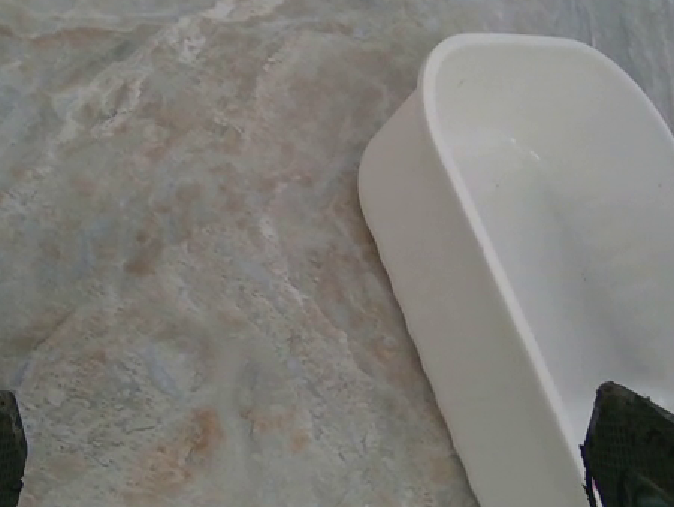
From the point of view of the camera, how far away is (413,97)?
209mm

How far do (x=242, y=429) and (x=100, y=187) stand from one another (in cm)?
9.6

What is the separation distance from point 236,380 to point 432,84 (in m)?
0.124

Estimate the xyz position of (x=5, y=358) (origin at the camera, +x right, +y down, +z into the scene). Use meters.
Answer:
(-0.096, 0.030, 0.164)

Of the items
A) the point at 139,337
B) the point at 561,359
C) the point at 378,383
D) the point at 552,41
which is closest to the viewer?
the point at 139,337

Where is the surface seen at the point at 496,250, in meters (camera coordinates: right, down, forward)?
(0.077, -0.002, 0.291)

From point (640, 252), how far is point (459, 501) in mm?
164

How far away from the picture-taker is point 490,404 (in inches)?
8.00

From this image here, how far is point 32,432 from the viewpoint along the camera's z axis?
0.530ft

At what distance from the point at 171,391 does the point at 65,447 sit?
3.5cm

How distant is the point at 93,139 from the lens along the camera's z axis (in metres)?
0.203

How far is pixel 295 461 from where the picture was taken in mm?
200

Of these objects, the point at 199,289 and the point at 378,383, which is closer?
the point at 199,289

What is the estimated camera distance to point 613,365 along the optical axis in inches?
12.07

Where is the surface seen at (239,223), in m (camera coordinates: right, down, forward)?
(-0.037, -0.012, 0.222)

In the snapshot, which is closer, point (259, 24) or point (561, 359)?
point (259, 24)

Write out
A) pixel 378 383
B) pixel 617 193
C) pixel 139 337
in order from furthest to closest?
pixel 617 193
pixel 378 383
pixel 139 337

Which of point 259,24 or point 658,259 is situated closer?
point 259,24

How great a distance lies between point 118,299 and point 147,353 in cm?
2.0

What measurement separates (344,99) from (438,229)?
0.103 metres

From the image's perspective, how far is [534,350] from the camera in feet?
0.602

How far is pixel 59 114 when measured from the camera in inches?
7.82

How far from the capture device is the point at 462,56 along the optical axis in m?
0.234
